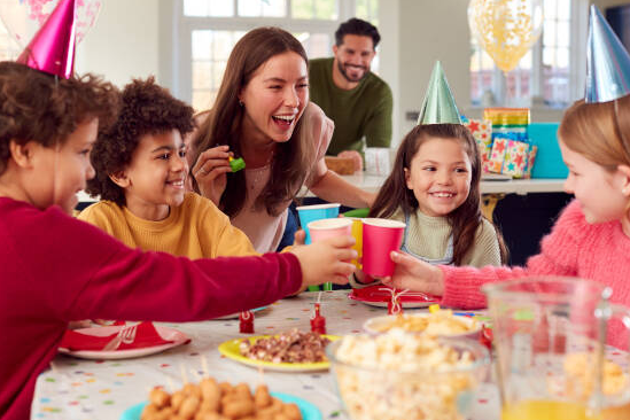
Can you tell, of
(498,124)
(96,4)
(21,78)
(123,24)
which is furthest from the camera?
(123,24)

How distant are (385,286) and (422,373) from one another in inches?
44.1

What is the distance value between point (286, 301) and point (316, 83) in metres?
3.77

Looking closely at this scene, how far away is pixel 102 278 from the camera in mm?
1261

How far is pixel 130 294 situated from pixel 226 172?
3.96 feet

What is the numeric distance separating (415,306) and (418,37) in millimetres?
6582

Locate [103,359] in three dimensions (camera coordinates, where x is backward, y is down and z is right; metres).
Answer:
(-1.31, 0.26, -0.36)

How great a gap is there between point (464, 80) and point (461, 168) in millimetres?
6177

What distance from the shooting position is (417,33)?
7.95 m

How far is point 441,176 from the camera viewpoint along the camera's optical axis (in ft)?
7.50

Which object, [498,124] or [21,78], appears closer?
[21,78]

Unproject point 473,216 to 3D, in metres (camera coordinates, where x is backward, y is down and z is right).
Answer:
(-2.34, 0.02, 0.49)

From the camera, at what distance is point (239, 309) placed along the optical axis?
1377mm

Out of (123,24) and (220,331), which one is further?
(123,24)

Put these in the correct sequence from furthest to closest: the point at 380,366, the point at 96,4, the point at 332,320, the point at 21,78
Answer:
the point at 96,4
the point at 332,320
the point at 21,78
the point at 380,366

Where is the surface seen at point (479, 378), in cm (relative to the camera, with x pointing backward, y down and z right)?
(-91, 20, 20)

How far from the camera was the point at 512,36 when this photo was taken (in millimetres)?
4754

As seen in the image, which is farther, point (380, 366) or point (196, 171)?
point (196, 171)

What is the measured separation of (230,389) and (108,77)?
632 cm

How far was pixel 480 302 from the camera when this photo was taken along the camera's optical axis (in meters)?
1.69

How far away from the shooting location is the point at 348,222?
58.3 inches

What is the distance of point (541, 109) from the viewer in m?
8.97

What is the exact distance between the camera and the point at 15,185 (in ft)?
4.40
